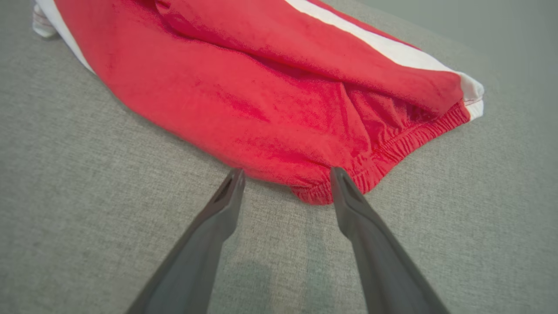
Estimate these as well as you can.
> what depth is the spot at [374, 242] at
6.9 cm
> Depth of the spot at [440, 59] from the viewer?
24.5 cm
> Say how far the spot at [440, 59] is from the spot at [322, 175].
23.8 cm
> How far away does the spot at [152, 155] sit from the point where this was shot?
13.4 cm
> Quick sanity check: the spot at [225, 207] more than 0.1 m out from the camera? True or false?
false
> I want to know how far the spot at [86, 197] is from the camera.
12.0 cm
